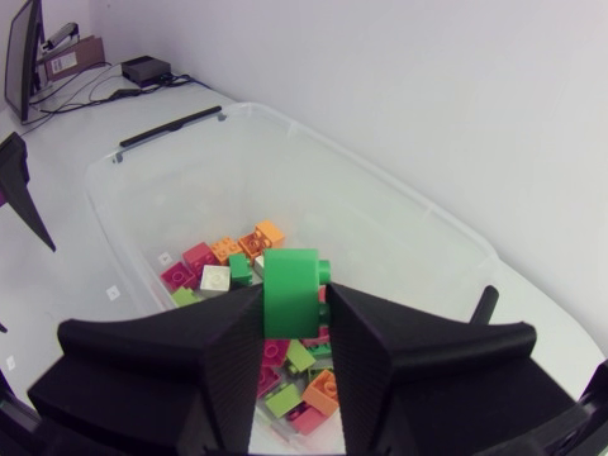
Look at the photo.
From the point at x=535, y=309 to the container near x=286, y=139 it is 454 mm.
The difference in camera distance, the container near x=286, y=139 minus the green brick near x=293, y=285, is 161 mm.
The depth of the point at x=200, y=17 is 610 mm.
The camera is separated from the point at x=280, y=174 by 286 mm.
The point at x=117, y=98 is at a depth of 670 mm.
The point at x=107, y=143 has a depth from the camera of 506 mm.
When the point at x=535, y=309 and the point at x=361, y=226 are compared by camera distance, the farther is the point at x=535, y=309.
From the point at x=200, y=17 to the green brick near x=293, y=285 it is 843 mm.
